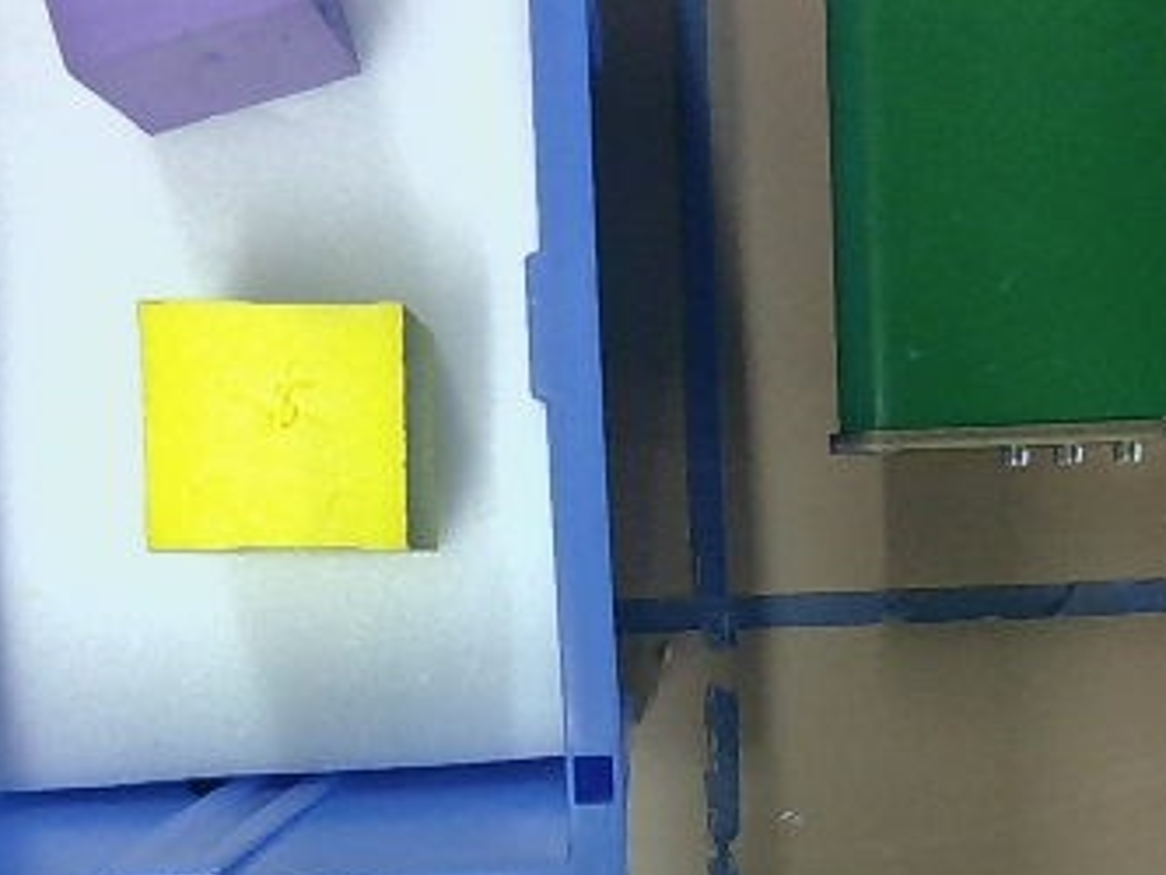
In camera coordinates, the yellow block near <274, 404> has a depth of 38.8 centimeters.
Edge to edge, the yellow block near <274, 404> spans 6.1 centimeters.
